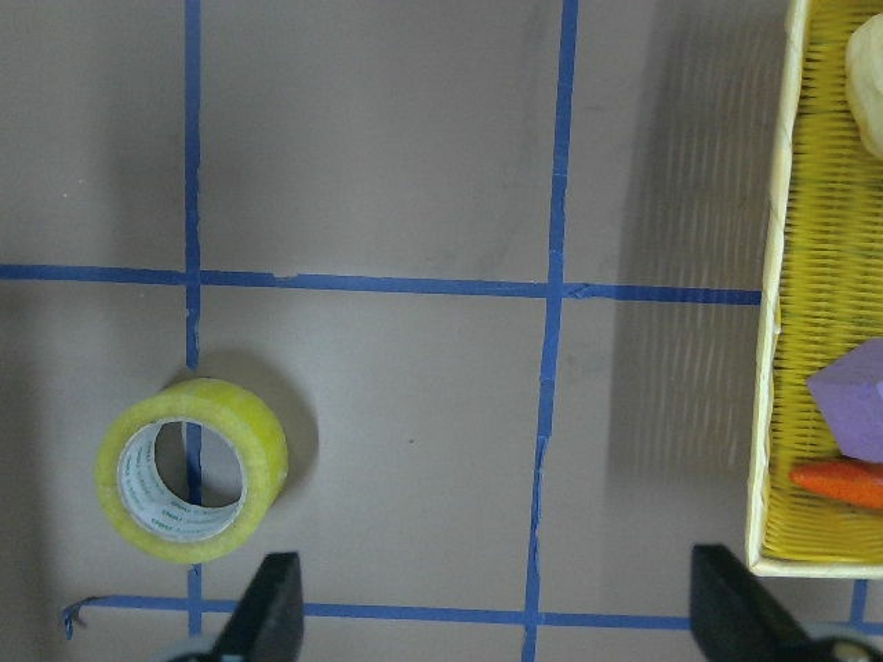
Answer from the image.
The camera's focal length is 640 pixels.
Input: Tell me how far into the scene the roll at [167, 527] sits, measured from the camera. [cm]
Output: ~41.6 cm
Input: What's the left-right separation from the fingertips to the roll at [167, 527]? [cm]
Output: left: 19.4 cm
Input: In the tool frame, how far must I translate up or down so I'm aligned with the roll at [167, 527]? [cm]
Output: down: 9.5 cm
